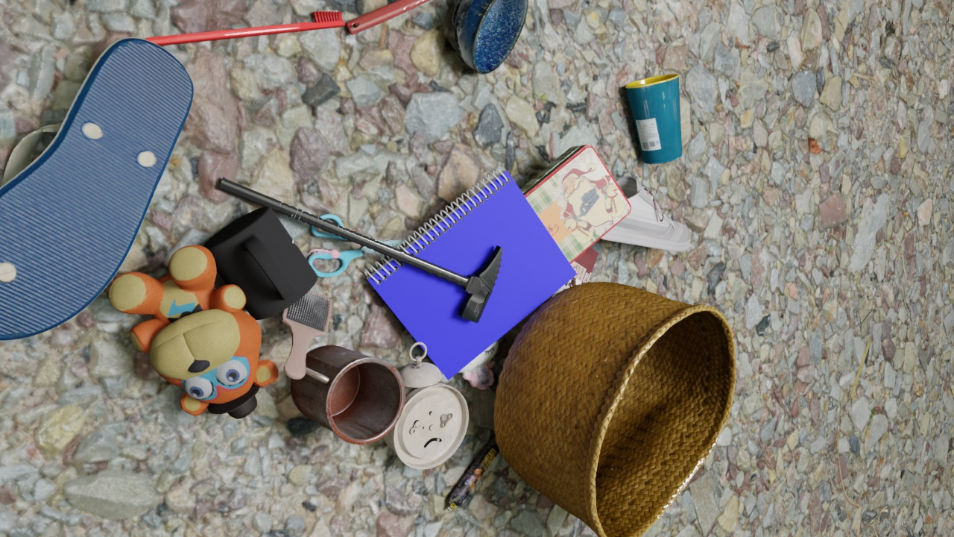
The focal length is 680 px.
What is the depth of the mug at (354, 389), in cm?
73.1
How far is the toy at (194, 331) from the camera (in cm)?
65.6
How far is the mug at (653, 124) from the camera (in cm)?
103.2
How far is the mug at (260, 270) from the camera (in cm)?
67.5
